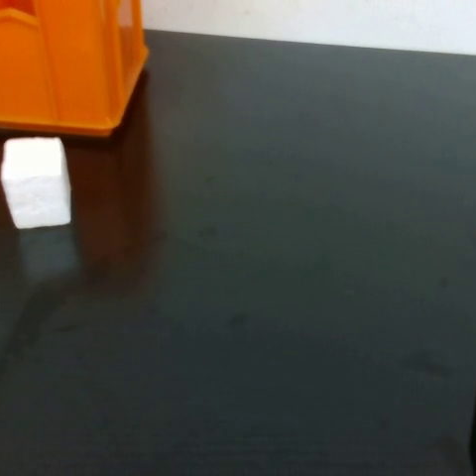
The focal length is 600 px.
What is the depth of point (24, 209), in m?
0.310
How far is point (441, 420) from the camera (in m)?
0.249
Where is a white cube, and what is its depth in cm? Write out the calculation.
Location: (36, 182)
Edges: (31, 138), (39, 226)
Apparent size = √((39 − 31)² + (226 − 138)²) = 88 px
Actual size ≈ 4.7 cm
Depth = focal length × actual size / apparent size = 600 × 4.7 / 88 = 32.0 cm
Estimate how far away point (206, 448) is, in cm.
22.9
